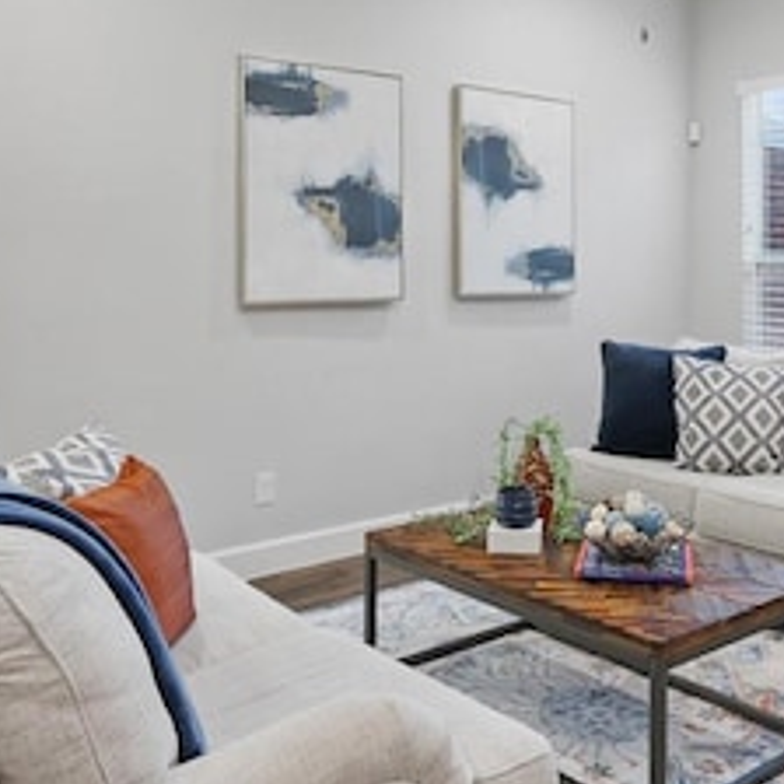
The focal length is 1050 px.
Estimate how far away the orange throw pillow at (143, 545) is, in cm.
219.7
